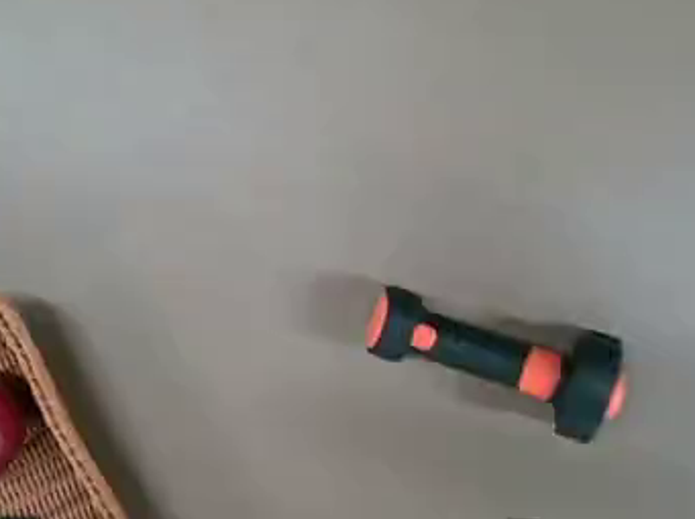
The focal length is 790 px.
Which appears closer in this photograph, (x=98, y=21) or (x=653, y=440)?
(x=98, y=21)

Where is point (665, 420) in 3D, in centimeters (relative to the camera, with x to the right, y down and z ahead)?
(23.9, 12.2, 60.0)

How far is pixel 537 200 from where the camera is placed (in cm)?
58.5

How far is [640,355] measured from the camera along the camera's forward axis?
0.596 meters

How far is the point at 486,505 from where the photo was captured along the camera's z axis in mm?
598

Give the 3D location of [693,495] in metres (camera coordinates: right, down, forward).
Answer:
(0.263, 0.180, 0.604)

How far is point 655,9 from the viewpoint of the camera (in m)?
0.579

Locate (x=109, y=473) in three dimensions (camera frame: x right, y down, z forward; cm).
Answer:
(-17.9, 16.1, 58.4)

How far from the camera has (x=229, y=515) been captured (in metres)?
0.591

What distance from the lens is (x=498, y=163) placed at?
582mm

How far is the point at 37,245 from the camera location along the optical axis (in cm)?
57.1

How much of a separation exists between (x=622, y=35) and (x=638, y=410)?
27.7 cm

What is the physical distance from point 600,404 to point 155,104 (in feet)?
1.215

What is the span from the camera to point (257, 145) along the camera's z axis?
1.881ft

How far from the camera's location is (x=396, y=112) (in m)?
0.576

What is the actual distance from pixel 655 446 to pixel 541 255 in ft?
0.560

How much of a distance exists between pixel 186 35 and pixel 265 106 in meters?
0.076

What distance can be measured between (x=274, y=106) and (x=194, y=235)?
109mm

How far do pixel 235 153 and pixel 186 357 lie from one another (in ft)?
0.506
